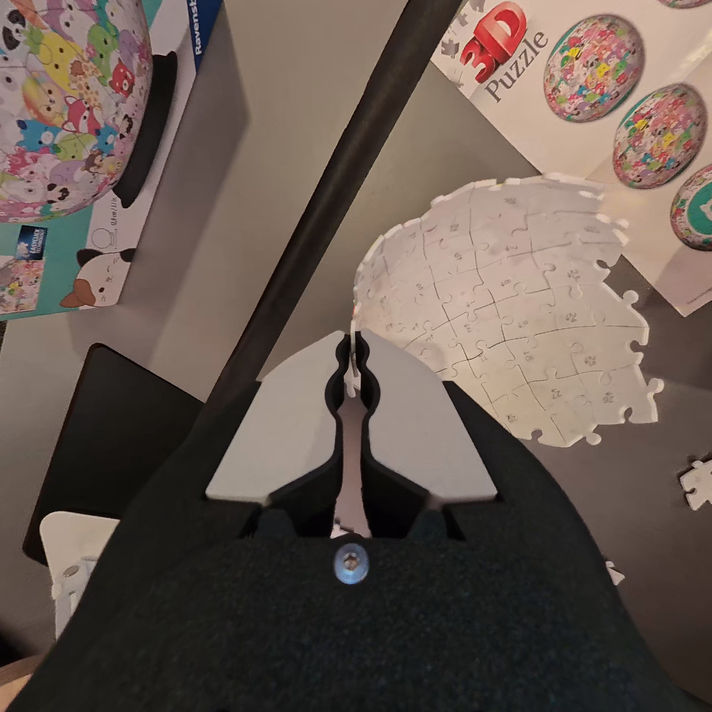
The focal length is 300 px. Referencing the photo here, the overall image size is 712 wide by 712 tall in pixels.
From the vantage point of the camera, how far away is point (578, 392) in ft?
0.485

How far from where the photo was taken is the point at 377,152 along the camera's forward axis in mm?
172

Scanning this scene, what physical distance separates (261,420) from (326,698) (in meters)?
0.055

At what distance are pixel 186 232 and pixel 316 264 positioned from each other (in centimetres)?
8.8

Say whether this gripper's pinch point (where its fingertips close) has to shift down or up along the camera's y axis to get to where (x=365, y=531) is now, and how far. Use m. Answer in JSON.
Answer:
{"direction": "down", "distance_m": 0.155}

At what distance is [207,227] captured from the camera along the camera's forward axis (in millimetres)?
192

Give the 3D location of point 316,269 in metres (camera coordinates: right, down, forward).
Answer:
(-0.025, -0.056, 0.194)

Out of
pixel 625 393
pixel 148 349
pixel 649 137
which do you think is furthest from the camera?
pixel 148 349

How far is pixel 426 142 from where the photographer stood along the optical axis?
16.8 cm

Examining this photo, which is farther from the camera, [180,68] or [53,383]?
[53,383]

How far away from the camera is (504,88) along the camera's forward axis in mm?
158

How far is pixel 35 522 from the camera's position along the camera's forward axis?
27.9 cm

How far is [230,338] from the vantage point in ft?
0.696

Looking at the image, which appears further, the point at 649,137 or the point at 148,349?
the point at 148,349

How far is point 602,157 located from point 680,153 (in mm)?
39

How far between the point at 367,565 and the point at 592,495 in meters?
0.250

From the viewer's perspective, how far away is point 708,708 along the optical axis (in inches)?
10.45

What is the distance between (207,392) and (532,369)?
0.219 metres

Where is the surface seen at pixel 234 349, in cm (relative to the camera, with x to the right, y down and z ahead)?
(-8.7, -0.5, 21.4)

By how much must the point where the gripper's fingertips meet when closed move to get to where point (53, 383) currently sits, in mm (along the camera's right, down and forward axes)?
(-237, 31, 92)

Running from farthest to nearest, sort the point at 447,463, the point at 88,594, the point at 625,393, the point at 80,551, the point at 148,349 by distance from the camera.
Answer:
the point at 80,551, the point at 148,349, the point at 625,393, the point at 447,463, the point at 88,594

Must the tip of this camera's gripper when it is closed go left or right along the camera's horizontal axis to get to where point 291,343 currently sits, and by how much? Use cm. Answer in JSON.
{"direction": "left", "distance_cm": 4.4}

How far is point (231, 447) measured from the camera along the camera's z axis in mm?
73

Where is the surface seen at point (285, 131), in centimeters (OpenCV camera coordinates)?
(-4.1, -13.0, 17.4)

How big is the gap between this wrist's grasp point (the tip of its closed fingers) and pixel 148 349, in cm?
17.0

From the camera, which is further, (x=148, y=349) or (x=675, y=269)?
(x=148, y=349)

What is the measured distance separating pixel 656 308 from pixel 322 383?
21.4cm
